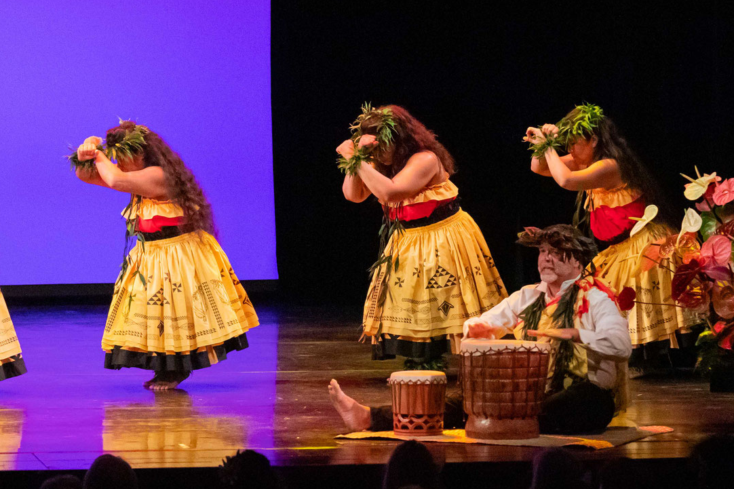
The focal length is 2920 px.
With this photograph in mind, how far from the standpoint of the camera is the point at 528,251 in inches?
688

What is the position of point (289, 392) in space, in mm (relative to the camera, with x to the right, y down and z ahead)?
(-304, 579, 11442)

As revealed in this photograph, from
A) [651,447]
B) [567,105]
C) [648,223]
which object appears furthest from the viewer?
[567,105]

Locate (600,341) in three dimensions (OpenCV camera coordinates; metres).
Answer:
(0.72, 0.30, 9.01)

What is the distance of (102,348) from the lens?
511 inches

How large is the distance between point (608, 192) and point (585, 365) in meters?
3.06

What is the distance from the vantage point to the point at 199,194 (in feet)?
39.2

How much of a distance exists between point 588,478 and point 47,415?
339 centimetres

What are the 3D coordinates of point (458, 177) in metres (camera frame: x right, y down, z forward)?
(0.58, -0.42, 18.42)

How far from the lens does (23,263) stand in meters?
18.2

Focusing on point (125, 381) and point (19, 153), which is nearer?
point (125, 381)

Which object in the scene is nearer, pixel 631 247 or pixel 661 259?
pixel 661 259

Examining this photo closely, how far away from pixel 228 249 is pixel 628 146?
21.7 feet

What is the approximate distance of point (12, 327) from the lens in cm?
1161

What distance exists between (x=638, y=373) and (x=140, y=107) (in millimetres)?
6183

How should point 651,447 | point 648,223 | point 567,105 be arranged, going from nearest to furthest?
point 651,447
point 648,223
point 567,105

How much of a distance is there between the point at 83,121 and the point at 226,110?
0.94 meters

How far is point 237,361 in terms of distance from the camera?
44.3ft

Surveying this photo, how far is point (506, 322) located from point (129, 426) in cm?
132

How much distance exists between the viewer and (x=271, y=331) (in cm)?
1584

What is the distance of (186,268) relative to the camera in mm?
11832

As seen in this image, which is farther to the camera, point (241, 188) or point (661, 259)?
point (241, 188)

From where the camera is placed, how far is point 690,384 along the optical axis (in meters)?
11.8
